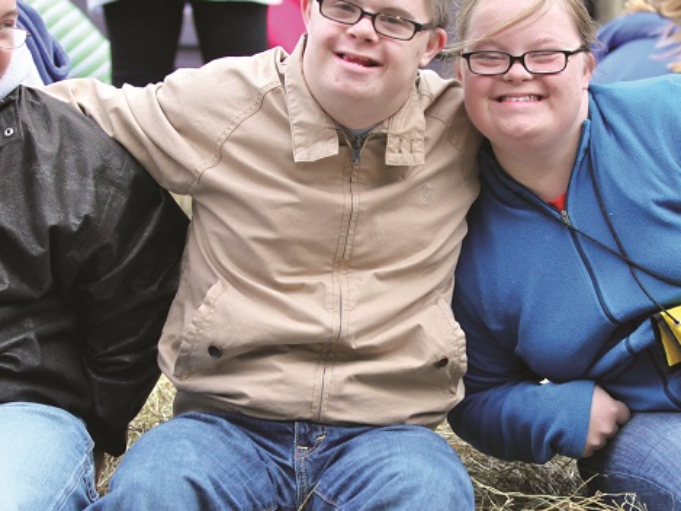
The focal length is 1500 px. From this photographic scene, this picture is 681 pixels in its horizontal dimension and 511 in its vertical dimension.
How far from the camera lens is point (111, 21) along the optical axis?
3804 millimetres

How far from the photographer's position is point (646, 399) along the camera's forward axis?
2.67m

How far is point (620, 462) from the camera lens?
2.64 metres

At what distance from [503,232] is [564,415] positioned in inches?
13.3

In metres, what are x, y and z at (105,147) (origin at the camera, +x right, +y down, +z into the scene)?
(-0.41, -0.19, 2.58)

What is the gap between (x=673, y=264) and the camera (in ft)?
8.48

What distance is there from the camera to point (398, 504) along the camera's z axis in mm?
2284

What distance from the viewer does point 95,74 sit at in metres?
4.39

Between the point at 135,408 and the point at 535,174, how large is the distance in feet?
2.75

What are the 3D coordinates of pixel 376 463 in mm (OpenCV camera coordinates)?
(58, 331, 2383)

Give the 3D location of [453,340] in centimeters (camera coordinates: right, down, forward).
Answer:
(19, 15, 257)

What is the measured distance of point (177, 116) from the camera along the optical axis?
8.48ft

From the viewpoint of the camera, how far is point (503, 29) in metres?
2.52

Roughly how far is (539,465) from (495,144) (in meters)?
0.74

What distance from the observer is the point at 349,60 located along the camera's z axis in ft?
8.13

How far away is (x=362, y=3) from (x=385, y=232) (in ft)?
1.29

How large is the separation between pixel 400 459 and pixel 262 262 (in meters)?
0.42

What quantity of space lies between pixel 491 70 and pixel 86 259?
76 cm
